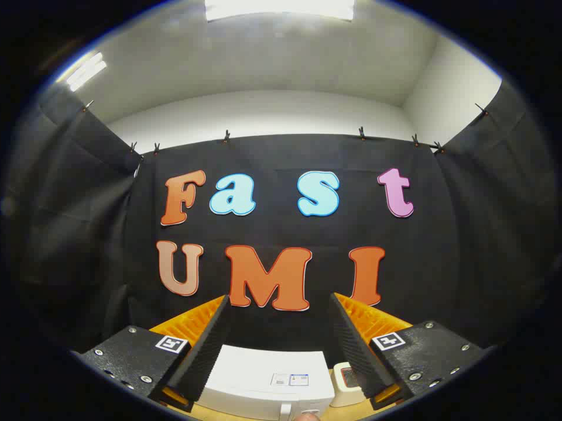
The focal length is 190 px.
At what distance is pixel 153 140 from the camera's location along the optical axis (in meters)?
1.781

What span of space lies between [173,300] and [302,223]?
2.398ft

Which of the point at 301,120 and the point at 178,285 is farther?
the point at 301,120

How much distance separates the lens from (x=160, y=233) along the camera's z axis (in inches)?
32.35

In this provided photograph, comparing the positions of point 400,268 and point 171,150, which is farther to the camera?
point 171,150

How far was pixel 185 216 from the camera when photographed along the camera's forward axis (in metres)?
0.837

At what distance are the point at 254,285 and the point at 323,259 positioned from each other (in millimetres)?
287

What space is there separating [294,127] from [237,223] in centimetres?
140.0

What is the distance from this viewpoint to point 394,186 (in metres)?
0.787

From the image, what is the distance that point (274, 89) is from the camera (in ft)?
6.343

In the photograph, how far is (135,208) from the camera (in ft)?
2.841

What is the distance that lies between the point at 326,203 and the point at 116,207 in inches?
44.08

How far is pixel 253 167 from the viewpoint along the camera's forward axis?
894 millimetres

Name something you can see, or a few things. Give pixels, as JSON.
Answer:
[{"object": "white microwave", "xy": [267, 382]}]

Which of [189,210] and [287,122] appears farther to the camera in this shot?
[287,122]

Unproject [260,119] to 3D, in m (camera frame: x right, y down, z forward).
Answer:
(-0.204, -1.083, 1.772)

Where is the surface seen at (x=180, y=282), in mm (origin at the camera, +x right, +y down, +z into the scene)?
(-454, 367, 724)

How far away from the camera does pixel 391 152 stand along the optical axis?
0.870 meters
